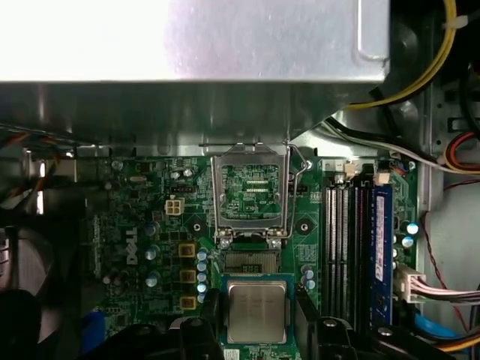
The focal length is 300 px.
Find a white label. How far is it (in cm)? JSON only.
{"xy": [380, 202], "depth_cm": 18.7}
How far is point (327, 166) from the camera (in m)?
0.208
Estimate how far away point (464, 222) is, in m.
0.220
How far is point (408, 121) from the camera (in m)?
0.216
